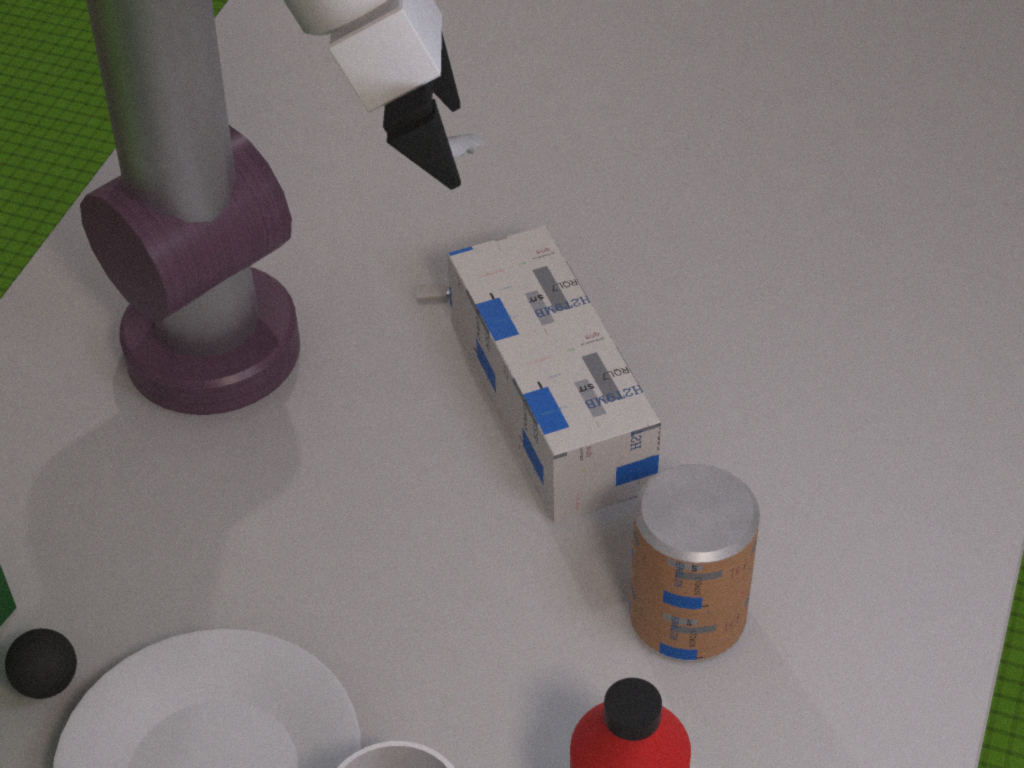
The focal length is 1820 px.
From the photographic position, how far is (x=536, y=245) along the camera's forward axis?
4.219 feet

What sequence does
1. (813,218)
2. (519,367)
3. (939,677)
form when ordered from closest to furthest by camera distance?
1. (939,677)
2. (519,367)
3. (813,218)

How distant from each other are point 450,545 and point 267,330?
213mm

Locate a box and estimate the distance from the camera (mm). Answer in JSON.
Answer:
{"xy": [553, 373], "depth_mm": 1204}

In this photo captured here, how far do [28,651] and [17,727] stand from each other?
51 mm

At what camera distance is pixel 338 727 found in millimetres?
1086

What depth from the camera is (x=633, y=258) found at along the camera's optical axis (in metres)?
1.38

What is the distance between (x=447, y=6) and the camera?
1.59 metres

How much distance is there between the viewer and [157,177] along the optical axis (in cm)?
114.4

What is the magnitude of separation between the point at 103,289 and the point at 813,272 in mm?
531

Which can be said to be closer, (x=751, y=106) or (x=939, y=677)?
(x=939, y=677)

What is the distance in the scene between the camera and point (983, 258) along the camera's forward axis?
1.37m

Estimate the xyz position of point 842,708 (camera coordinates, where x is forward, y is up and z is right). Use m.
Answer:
(1.110, -0.197, 0.201)

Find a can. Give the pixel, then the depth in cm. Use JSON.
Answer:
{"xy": [692, 561], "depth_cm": 105.5}

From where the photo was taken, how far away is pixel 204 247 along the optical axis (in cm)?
118.3

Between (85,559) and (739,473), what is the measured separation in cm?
43.9

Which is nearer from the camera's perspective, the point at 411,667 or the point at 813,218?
the point at 411,667

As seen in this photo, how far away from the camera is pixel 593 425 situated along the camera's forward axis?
1172 mm

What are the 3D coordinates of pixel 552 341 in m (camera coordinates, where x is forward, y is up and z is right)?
(1.223, 0.028, 0.027)
